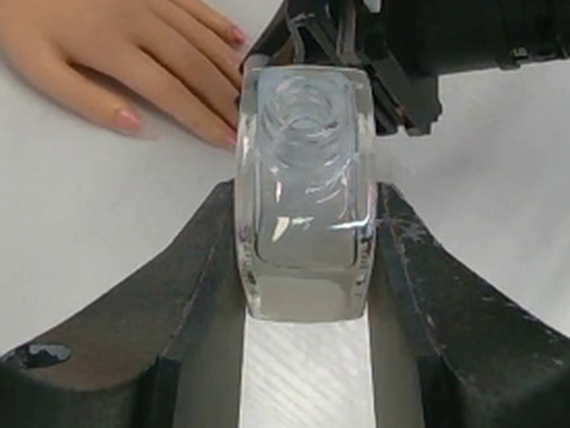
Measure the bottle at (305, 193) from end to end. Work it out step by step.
Real size ~ 4.2 cm
Opposite edges: (305, 67), (305, 321)
Size in pixels = 321 - 67 = 254 px
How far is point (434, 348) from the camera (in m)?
0.08
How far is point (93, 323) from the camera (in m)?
0.09
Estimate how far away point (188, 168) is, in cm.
41.7
